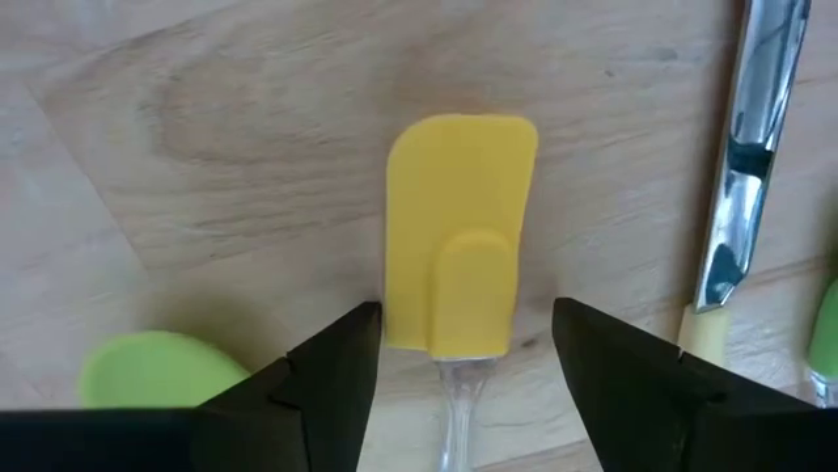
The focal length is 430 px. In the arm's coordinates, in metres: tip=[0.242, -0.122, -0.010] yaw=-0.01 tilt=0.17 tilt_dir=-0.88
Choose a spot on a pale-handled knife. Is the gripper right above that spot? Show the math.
Pale-handled knife: pixel (740, 172)
Where the gripper would land: (461, 314)
Offset right in the picture ≈ 0.058 m
Offset up in the picture ≈ 0.039 m
Picture right, in the arm's axes = (cos(yaw), sin(yaw)) = (cos(-0.01), sin(-0.01)) = (1.000, -0.010)
Picture up, in the arm's axes = (-sin(yaw), cos(yaw)) = (0.010, 1.000)
Move = offset right × picture right + offset up × picture up = 0.058 × (1.000, -0.010) + 0.039 × (0.010, 1.000) = (0.058, 0.038) m
Goal = tip + move = (0.242, -0.122) + (0.058, 0.038) = (0.300, -0.084) m
Length of the move = √(0.058² + 0.038²) = 0.069 m
Lined up (within 0.02 m)? 0.069 ≥ 0.02, so no
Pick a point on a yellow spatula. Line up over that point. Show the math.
Yellow spatula: pixel (461, 236)
Where the gripper would land: (461, 314)
Offset right in the picture ≈ -0.002 m
Offset up in the picture ≈ 0.027 m
Picture right, in the arm's axes = (cos(yaw), sin(yaw)) = (cos(-0.01), sin(-0.01)) = (1.000, -0.010)
Picture up, in the arm's axes = (-sin(yaw), cos(yaw)) = (0.010, 1.000)
Move = offset right × picture right + offset up × picture up = -0.002 × (1.000, -0.010) + 0.027 × (0.010, 1.000) = (-0.002, 0.027) m
Goal = tip + move = (0.242, -0.122) + (-0.002, 0.027) = (0.240, -0.095) m
Length of the move = √((-0.002)² + 0.027²) = 0.027 m
Already lined up (within 0.02 m)? 0.027 ≥ 0.02, so no
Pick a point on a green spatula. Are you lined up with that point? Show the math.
Green spatula: pixel (159, 371)
Where the gripper would land: (461, 314)
Offset right in the picture ≈ -0.072 m
Offset up in the picture ≈ -0.004 m
Picture right, in the arm's axes = (cos(yaw), sin(yaw)) = (cos(-0.01), sin(-0.01)) = (1.000, -0.010)
Picture up, in the arm's axes = (-sin(yaw), cos(yaw)) = (0.010, 1.000)
Move = offset right × picture right + offset up × picture up = -0.072 × (1.000, -0.010) + (-0.004) × (0.010, 1.000) = (-0.072, -0.003) m
Goal = tip + move = (0.242, -0.122) + (-0.072, -0.003) = (0.170, -0.125) m
Length of the move = √((-0.072)² + (-0.003)²) = 0.072 m
Lined up (within 0.02 m)? 0.072 ≥ 0.02, so no
